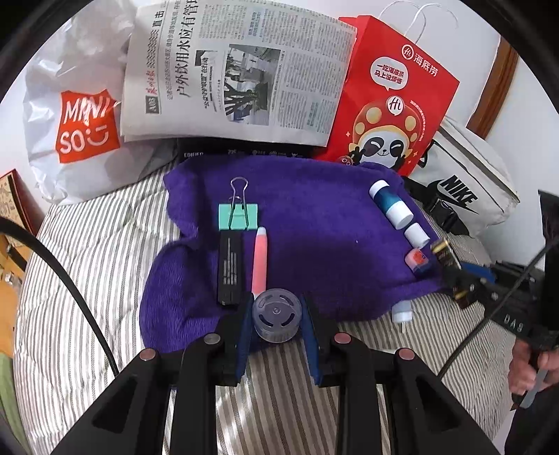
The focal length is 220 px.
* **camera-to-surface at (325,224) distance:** 25.8 cm
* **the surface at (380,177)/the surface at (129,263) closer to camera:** the surface at (129,263)
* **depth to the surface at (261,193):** 26.6 cm
